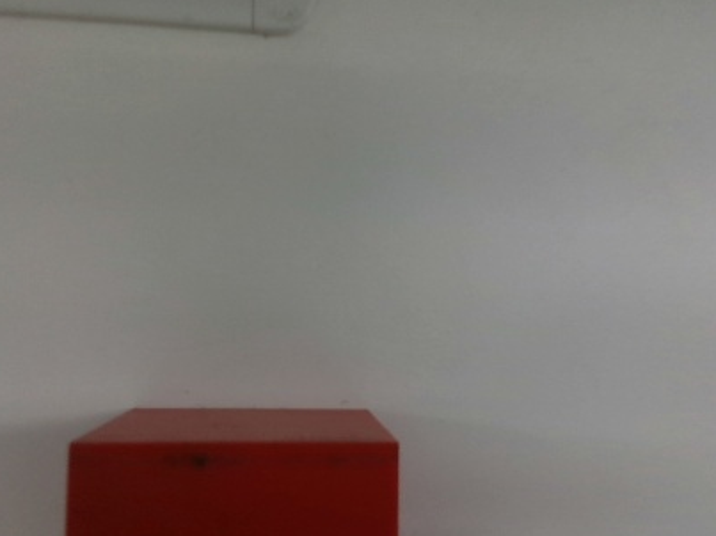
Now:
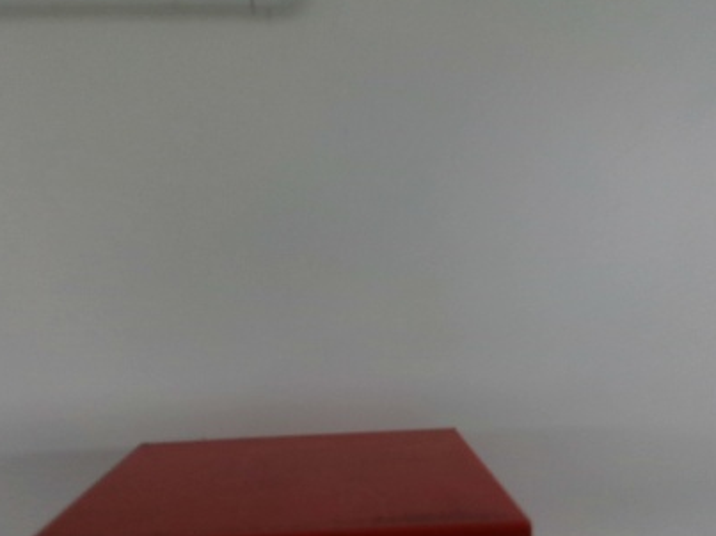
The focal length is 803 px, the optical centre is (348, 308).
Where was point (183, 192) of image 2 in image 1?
[199, 144]
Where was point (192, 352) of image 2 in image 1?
[200, 287]
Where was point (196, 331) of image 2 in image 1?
[204, 268]
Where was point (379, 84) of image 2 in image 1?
[377, 59]
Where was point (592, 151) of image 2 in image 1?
[557, 128]
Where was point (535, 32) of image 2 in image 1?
[514, 22]
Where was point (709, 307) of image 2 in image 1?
[650, 268]
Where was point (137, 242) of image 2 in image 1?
[155, 187]
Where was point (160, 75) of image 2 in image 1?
[184, 39]
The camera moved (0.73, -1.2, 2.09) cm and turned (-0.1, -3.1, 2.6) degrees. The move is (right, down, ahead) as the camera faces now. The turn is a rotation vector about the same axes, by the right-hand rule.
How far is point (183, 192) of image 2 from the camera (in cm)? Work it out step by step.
Same point in image 1: (199, 144)
Lens distortion: small
Corrected for the turn = (199, 144) rotated by (0.1, 3.1, -2.6) degrees = (236, 150)
Shift in x = 236 - 183 = 53 px
Pixels from centre = 236 - 348 = -112 px
Depth = (focal length * move right - pixels from centre * move ahead) / shift = (803 * 0.73 - (-112) * 2.09) / 53 = (586.19 - (-234.08)) / 53 = 820.27 / 53 = 15.5 cm
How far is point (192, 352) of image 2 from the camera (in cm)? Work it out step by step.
Same point in image 1: (200, 287)
Lens distortion: small
Corrected for the turn = (200, 287) rotated by (0.1, 3.1, -2.6) degrees = (244, 291)
Shift in y = 291 - 352 = -61 px
Pixels from centre = 291 - 308 = -17 px
Depth = (focal length * move down - pixels from centre * move ahead) / shift = (803 * (-1.2) - (-17) * 2.09) / (-61) = (-963.6 - (-35.53)) / (-61) = -928.07 / (-61) = 15.2 cm
